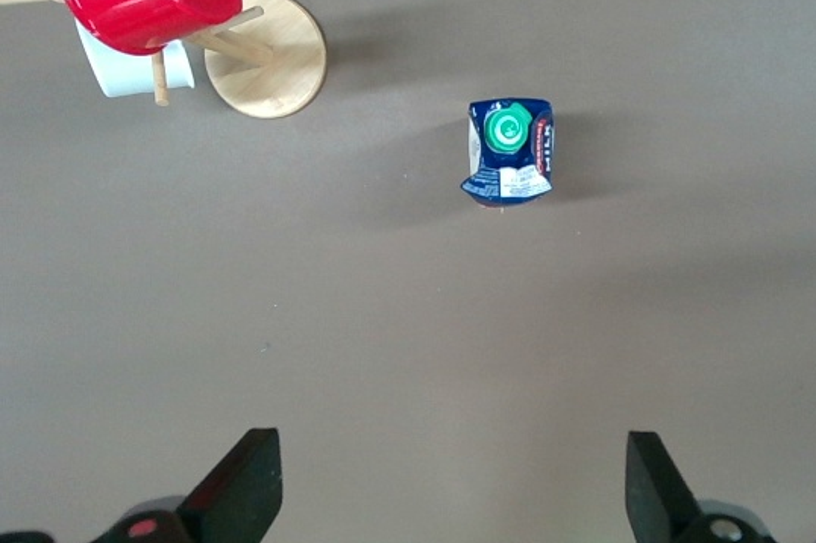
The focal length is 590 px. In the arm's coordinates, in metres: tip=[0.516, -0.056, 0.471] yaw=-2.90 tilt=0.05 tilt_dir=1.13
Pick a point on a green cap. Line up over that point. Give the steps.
Green cap: at (507, 125)
Going straight down, the gripper lands at: (496, 245)
Offset right in the image: about 0.015 m
Offset up in the image: about 0.113 m
Image right, in the arm's axes = (cos(yaw), sin(yaw)) = (cos(-2.90), sin(-2.90)) = (-0.971, -0.239)
Image up, in the arm's axes = (-sin(yaw), cos(yaw)) = (0.239, -0.971)
Move = offset right * image right + offset up * image up = 0.015 * (-0.971, -0.239) + 0.113 * (0.239, -0.971) = (0.012, -0.113) m
Goal = tip + move = (0.516, -0.056) + (0.012, -0.113) = (0.528, -0.169) m
Distance to move = sqrt(0.012^2 + (-0.113)^2) = 0.114 m
Already lined up (within 0.02 m)? 0.114 >= 0.02, so no
